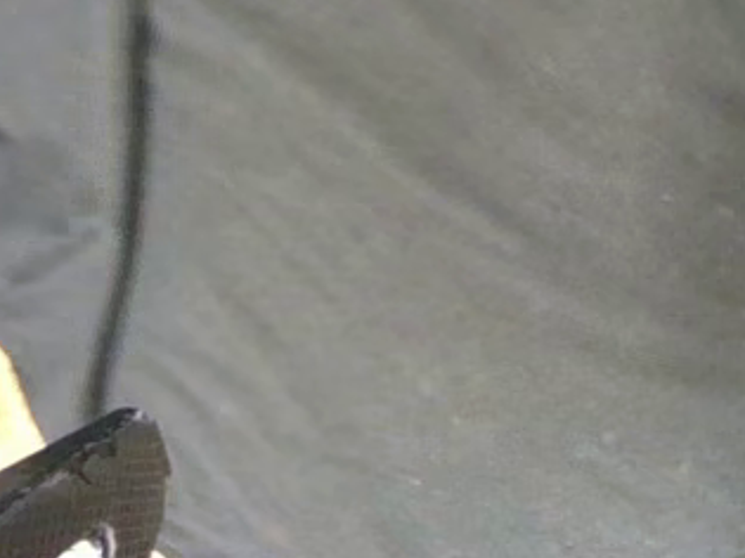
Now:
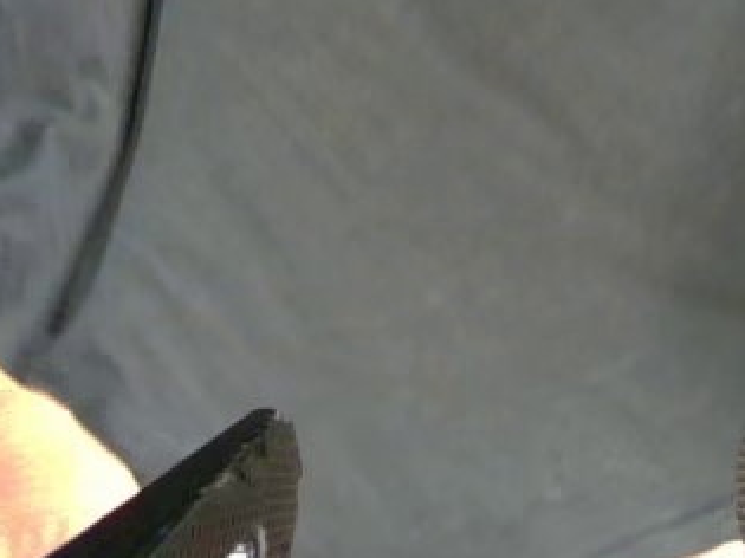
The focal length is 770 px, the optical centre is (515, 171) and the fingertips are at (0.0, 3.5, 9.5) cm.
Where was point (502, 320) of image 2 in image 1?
[491, 404]
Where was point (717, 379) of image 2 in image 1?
[700, 452]
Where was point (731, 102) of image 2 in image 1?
[666, 190]
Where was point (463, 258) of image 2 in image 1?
[447, 349]
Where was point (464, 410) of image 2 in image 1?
[469, 492]
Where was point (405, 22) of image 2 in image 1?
[362, 137]
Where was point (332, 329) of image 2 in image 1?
[341, 423]
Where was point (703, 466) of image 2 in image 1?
[700, 538]
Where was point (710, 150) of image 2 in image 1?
[654, 235]
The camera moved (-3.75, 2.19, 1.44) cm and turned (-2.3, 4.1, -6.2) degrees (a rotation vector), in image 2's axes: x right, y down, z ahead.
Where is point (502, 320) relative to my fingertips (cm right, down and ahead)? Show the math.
Match in image 1: (491, 404)
Lens distortion: small
Corrected for the turn = (491, 404) rotated by (2.3, -4.1, 6.2) degrees = (413, 365)
Shift in x = 413 − 502 = -89 px
Pixels from centre = 413 − 515 = -102 px
Depth = (focal length × move right − pixels from centre × move ahead) / shift = (770 × (-3.75) − (-102) × 1.44) / (-89) = (-2887.5 − (-146.88)) / (-89) = -2740.62 / (-89) = 30.8 cm
Right of the camera = (x − centre x) × depth / focal length = (502 − 515) × 30.8 / 770 = -0.5 cm
Down from the camera = (y − centre y) × depth / focal length = (320 − 171) × 30.8 / 770 = 6.0 cm
From the fingertips = (right, down, depth) − fingertips = (-0.5, 6.0, 30.8) − (0.0, 3.5, 9.5) = (-0.5, 2.5, 21.3) cm
If I closed now, would that point be between the fingertips? no
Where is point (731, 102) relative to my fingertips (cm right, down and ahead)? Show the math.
Match in image 1: (666, 190)
Lens distortion: small
Corrected for the turn = (666, 190) rotated by (2.3, -4.1, 6.2) degrees = (608, 172)
Shift in x = 608 − 731 = -123 px
Pixels from centre = 608 − 515 = 93 px
Depth = (focal length × move right − pixels from centre × move ahead) / shift = (770 × (-3.75) − 93 × 1.44) / (-123) = (-2887.5 − 133.92) / (-123) = -3021.42 / (-123) = 24.6 cm
Right of the camera = (x − centre x) × depth / focal length = (731 − 515) × 24.6 / 770 = 6.9 cm
Down from the camera = (y − centre y) × depth / focal length = (102 − 171) × 24.6 / 770 = -2.2 cm
From the fingertips = (right, down, depth) − fingertips = (6.9, -2.2, 24.6) − (0.0, 3.5, 9.5) = (6.9, -5.7, 15.1) cm
If I closed now, would that point be between the fingertips? no
